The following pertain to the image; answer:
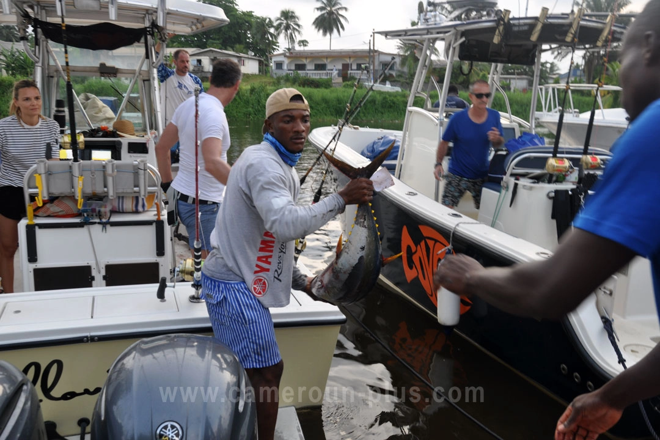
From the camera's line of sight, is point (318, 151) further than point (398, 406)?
Yes

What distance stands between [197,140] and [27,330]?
4.17ft

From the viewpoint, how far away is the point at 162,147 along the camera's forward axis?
4371 mm

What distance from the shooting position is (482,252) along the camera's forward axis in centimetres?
423

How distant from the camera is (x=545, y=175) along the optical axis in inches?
186

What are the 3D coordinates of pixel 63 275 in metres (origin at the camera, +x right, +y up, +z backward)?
(-1.72, -0.36, -3.72)

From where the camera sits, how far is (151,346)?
6.89ft

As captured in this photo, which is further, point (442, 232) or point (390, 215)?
point (390, 215)

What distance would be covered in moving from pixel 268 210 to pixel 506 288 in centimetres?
129

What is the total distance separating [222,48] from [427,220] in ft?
186

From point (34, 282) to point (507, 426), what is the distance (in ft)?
10.8

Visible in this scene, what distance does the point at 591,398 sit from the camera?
165 centimetres

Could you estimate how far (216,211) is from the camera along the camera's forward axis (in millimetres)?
4098

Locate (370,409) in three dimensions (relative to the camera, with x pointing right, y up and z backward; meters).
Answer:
(0.29, -1.37, -4.17)

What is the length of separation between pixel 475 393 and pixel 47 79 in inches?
208

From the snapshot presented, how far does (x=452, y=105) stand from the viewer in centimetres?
773

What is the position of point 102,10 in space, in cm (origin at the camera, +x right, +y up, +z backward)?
(-229, 212, -580)

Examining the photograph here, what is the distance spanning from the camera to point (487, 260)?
13.7 feet

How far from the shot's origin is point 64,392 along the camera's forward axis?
9.65 ft

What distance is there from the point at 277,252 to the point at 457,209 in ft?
11.6

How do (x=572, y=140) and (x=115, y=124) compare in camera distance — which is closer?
(x=115, y=124)

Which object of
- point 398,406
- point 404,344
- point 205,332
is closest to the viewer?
point 205,332

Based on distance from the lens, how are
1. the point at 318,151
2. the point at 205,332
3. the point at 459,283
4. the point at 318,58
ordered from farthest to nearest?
1. the point at 318,58
2. the point at 318,151
3. the point at 205,332
4. the point at 459,283
